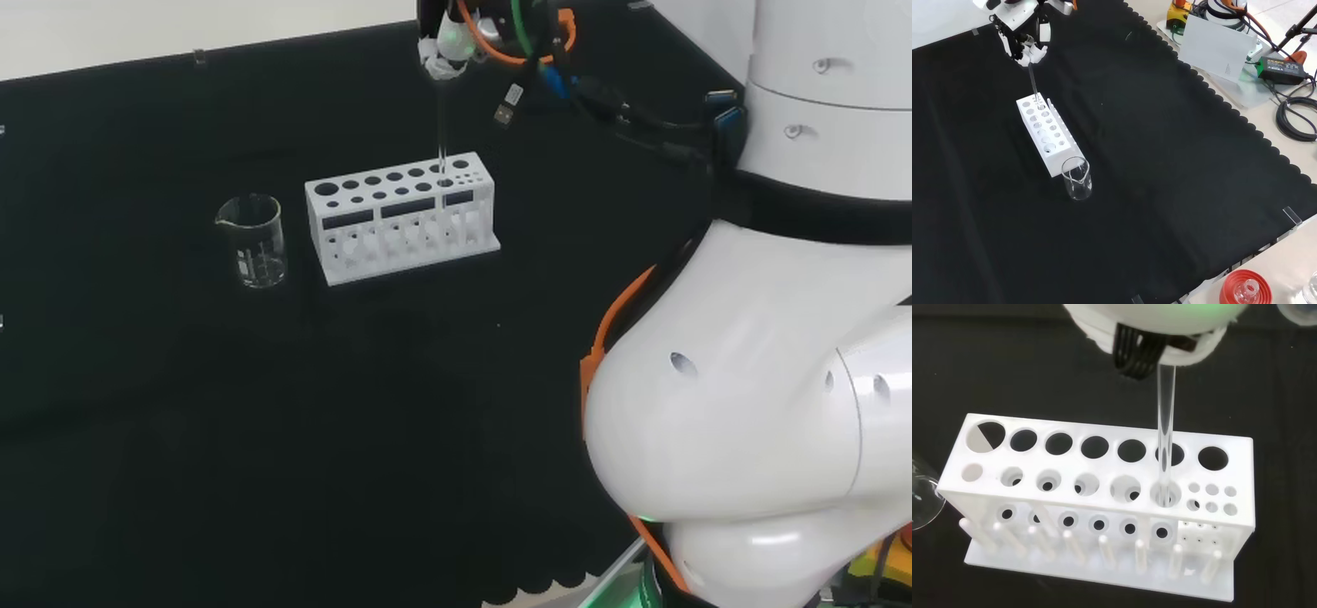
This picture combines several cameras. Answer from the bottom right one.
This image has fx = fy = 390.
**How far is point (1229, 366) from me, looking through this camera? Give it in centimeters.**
Looks like 44.7 centimeters.

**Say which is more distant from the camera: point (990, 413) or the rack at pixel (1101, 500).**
The more distant is point (990, 413).

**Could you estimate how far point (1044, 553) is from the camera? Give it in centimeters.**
Maybe 32.6 centimeters.

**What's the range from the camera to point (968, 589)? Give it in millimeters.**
Looks like 336 millimeters.

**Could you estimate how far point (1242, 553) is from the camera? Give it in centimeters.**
It's roughly 33.8 centimeters from the lens.

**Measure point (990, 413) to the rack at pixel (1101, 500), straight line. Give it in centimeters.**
~22.0 centimeters

